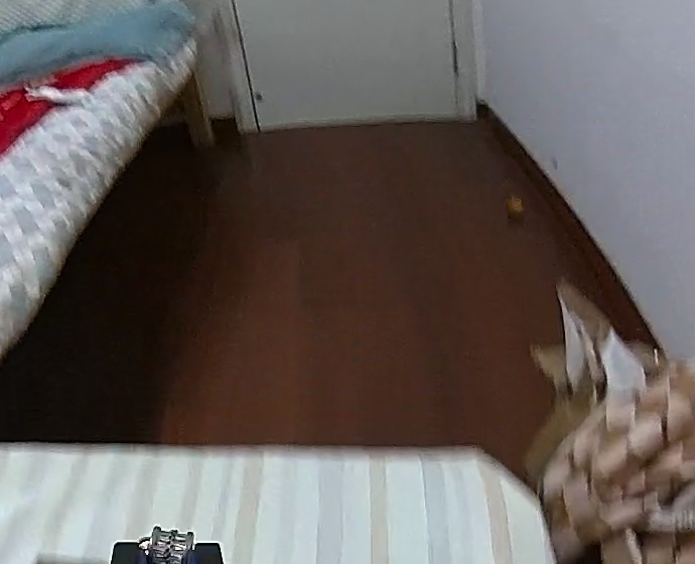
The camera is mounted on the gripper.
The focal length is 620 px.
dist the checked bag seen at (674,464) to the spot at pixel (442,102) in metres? 1.95 m.
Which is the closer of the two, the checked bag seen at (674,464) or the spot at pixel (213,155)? The checked bag seen at (674,464).
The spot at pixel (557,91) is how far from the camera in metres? 1.61 m.
